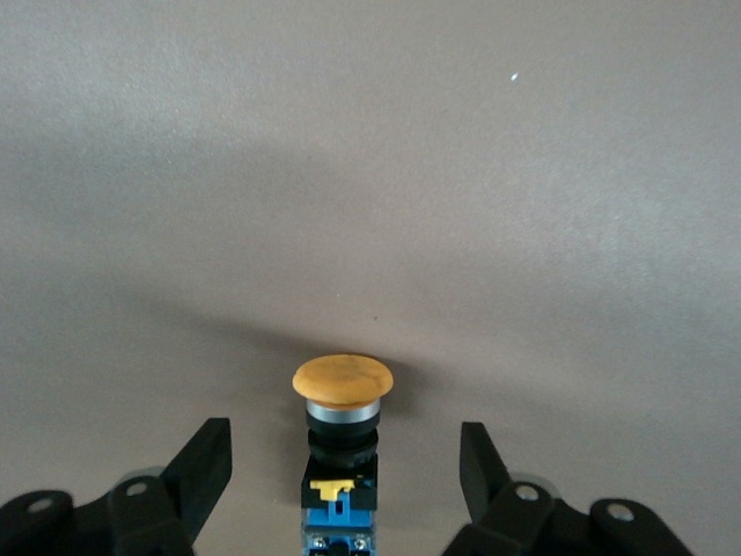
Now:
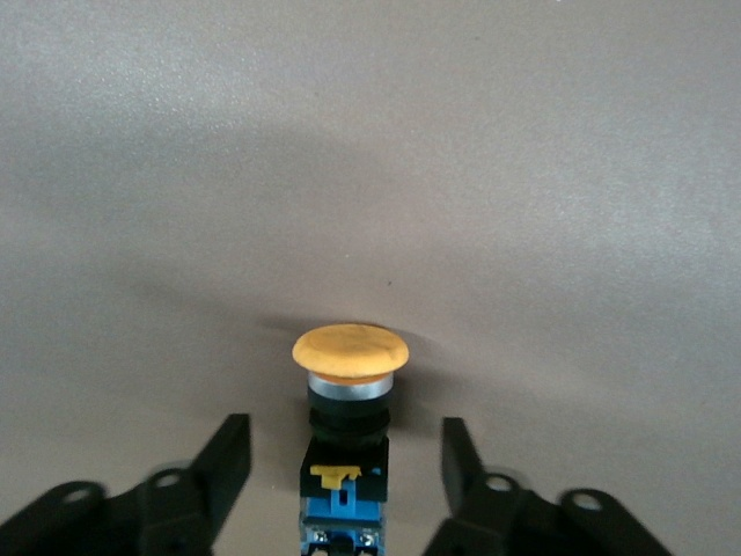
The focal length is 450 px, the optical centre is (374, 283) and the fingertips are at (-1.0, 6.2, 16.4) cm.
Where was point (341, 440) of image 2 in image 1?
[337, 457]
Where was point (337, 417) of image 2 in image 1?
[332, 438]
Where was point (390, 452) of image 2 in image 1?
[379, 465]
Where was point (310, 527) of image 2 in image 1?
[311, 535]
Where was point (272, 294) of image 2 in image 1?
[265, 310]
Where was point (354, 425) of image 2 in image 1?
[348, 444]
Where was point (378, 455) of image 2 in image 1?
[368, 470]
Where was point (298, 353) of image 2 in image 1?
[297, 384]
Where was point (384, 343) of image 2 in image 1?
[373, 372]
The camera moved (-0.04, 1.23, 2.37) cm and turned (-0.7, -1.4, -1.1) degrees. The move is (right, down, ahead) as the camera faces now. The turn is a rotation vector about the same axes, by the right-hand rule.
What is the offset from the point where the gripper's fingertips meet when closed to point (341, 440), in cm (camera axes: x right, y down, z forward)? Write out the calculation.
Same point in image 1: (337, 457)
Lens distortion: small, but the point shifts too little to triangulate reliably
Estimated depth ~ 14.5 cm
Right of the camera = (x - centre x) * depth / focal length = (341 - 374) * 14.5 / 450 = -1.1 cm
Down from the camera = (y - centre y) * depth / focal length = (440 - 283) * 14.5 / 450 = 5.1 cm
Offset = (right, down, depth) - fingertips = (-1.1, 5.1, 14.5) - (-1.0, 6.2, 16.4) = (-0.1, -1.1, -1.9) cm
Between the fingers? maybe
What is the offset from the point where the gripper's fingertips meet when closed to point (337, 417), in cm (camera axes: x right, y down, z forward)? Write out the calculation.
Same point in image 1: (332, 438)
Lens distortion: small
Without the rotation = (332, 438) rotated by (0.7, 1.4, 1.1) degrees = (340, 431)
Parallax in y = 431 - 417 = 14 px
Pixels from centre = 431 - 283 = 148 px
Depth = (focal length * move down - pixels from centre * move ahead) / parallax = (450 * 1.23 - 148 * 2.37) / 14 = (553.5 - 350.76) / 14 = 202.74 / 14 = 14.5 cm
Right of the camera = (x - centre x) * depth / focal length = (337 - 374) * 14.5 / 450 = -1.2 cm
Down from the camera = (y - centre y) * depth / focal length = (417 - 283) * 14.5 / 450 = 4.3 cm
Offset = (right, down, depth) - fingertips = (-1.2, 4.3, 14.5) - (-1.0, 6.2, 16.4) = (-0.2, -1.9, -1.9) cm
Between the fingers? no
